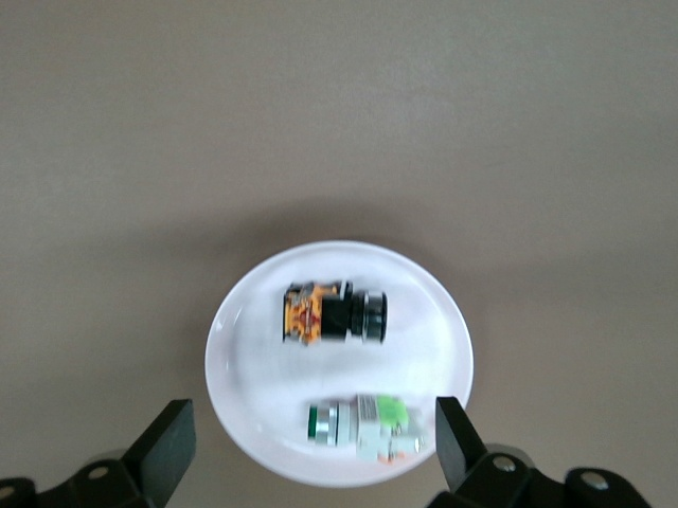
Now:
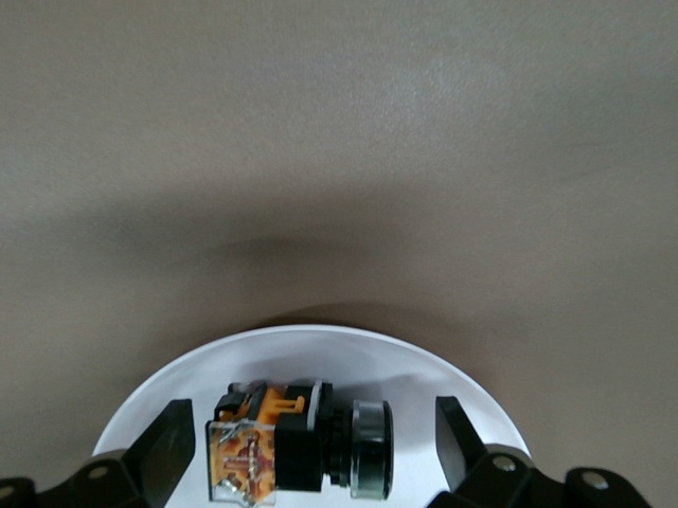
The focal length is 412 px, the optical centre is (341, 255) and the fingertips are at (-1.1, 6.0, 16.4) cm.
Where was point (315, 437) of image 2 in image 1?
[344, 304]
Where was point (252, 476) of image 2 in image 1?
[307, 327]
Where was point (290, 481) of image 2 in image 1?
[329, 329]
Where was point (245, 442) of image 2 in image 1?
[304, 307]
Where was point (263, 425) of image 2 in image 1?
[315, 297]
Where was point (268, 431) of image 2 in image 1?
[318, 299]
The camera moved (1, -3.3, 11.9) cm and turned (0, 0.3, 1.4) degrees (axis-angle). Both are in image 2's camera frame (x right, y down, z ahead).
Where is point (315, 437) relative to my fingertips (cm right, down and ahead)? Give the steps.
In image 1: (344, 304)
Lens distortion: small
Corrected for the turn = (344, 304) rotated by (0, -0.3, -1.4) degrees = (343, 304)
Disparity in y = 304 - 437 = -133 px
Pixels from centre = 304 - 255 = 49 px
Depth = (focal length * move down - pixels from centre * move ahead) / disparity = (412 * (-3.3) - 49 * 11.9) / (-133) = (-1359.6 - 583.1) / (-133) = -1942.7 / (-133) = 14.6 cm
Right of the camera = (x - centre x) * depth / focal length = (315 - 341) * 14.6 / 412 = -0.9 cm
Down from the camera = (y - centre y) * depth / focal length = (437 - 255) * 14.6 / 412 = 6.4 cm
From the fingertips = (right, down, depth) - fingertips = (-0.9, 6.4, 14.6) - (-1.1, 6.0, 16.4) = (0.2, 0.4, -1.8) cm
Would the fingertips close on that exact spot? yes
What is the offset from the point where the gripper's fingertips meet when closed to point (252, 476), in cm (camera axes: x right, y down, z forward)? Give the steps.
In image 1: (307, 327)
Lens distortion: small
Corrected for the turn = (307, 327) rotated by (0, -0.3, -1.4) degrees = (307, 328)
Disparity in y = 328 - 476 = -148 px
Pixels from centre = 328 - 255 = 73 px
Depth = (focal length * move down - pixels from centre * move ahead) / disparity = (412 * (-3.3) - 73 * 11.9) / (-148) = (-1359.6 - 868.7) / (-148) = -2228.3 / (-148) = 15.1 cm
Right of the camera = (x - centre x) * depth / focal length = (252 - 341) * 15.1 / 412 = -3.3 cm
Down from the camera = (y - centre y) * depth / focal length = (476 - 255) * 15.1 / 412 = 8.1 cm
From the fingertips = (right, down, depth) - fingertips = (-3.3, 8.1, 15.1) - (-1.1, 6.0, 16.4) = (-2.2, 2.1, -1.3) cm
Would the fingertips close on that exact spot? no
